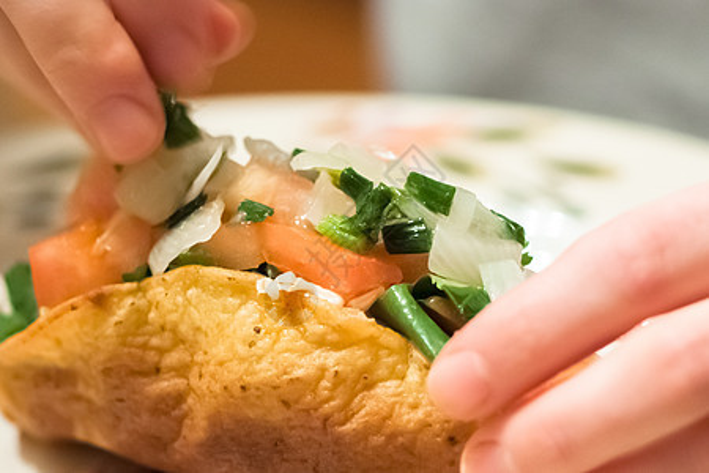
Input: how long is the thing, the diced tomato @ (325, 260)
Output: 2.7 centimetres
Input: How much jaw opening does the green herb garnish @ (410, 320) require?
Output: 0.6 centimetres
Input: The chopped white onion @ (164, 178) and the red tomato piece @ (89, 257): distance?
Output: 2.2 centimetres
